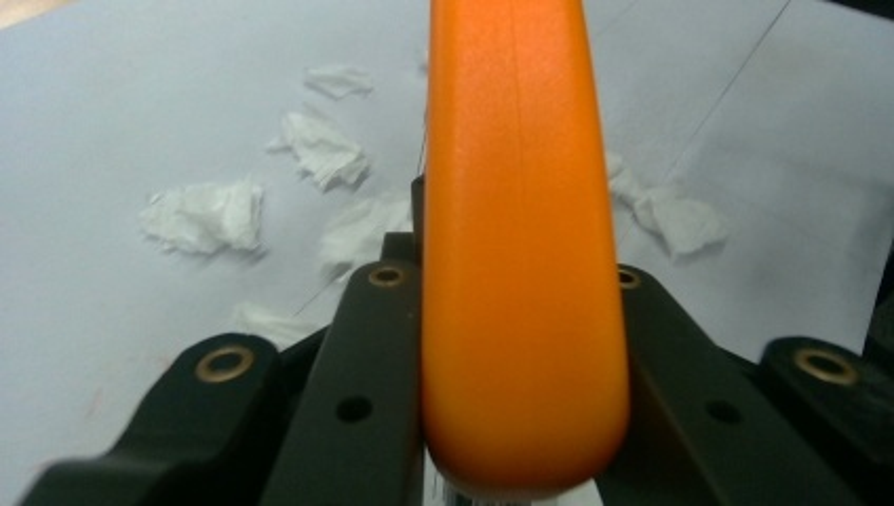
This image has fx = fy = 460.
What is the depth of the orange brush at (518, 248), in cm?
6.9
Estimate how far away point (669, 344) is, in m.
0.067
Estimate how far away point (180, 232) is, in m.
0.214
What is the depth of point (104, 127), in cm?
25.0
